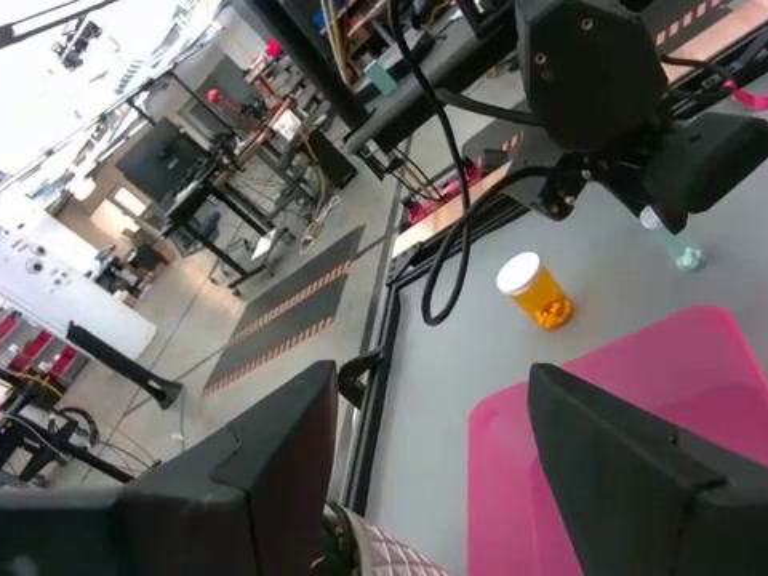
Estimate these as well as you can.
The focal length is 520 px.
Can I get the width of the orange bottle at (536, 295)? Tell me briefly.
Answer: In reality, the orange bottle at (536, 295) is 4.1cm wide.
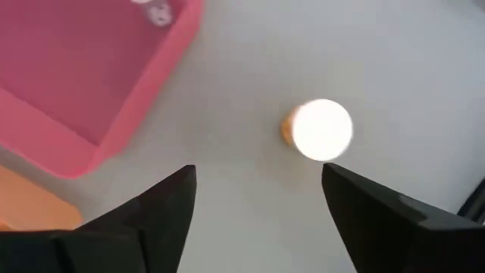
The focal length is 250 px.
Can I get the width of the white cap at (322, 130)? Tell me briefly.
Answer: In reality, the white cap at (322, 130) is 4.6cm wide.
